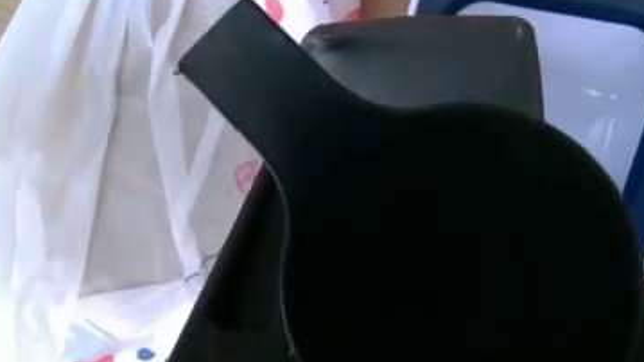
distance from camera to the bag located at (101, 219)? Write None for anything that's not in the picture.

Approximately 31.3 centimetres.

